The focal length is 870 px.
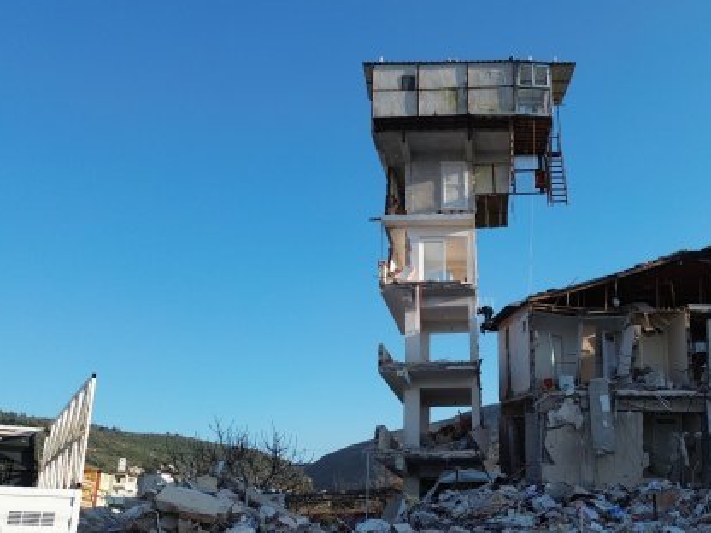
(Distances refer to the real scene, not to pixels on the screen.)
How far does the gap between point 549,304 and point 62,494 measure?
75.3 ft

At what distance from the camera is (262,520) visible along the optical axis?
48.7 feet

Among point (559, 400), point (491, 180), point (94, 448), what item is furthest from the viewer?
point (94, 448)

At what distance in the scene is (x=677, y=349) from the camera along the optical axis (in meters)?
28.2

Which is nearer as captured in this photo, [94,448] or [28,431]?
[28,431]

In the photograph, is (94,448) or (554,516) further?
(94,448)

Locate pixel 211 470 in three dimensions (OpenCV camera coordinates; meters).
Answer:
(-4.22, 6.03, 25.93)

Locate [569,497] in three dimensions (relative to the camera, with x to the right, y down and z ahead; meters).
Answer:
(5.55, 5.99, 21.87)

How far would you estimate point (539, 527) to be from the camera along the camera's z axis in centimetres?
1827

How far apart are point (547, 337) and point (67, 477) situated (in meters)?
22.2

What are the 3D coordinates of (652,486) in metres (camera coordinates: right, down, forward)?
(8.04, 5.96, 22.75)

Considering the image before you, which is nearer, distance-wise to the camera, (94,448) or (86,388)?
(86,388)

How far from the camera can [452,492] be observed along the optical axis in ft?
81.9

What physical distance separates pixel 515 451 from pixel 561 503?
31.5 ft

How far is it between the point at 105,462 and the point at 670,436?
29.9 m

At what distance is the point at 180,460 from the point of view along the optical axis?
35.2m

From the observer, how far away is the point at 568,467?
82.2ft

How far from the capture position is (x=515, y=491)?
2309 centimetres

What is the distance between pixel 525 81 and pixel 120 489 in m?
23.3

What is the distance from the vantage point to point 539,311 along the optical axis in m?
29.1

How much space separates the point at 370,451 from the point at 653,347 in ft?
35.8

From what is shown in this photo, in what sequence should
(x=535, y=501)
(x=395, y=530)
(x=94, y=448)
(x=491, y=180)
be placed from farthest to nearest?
(x=94, y=448)
(x=491, y=180)
(x=535, y=501)
(x=395, y=530)

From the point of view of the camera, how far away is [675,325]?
28.4 metres
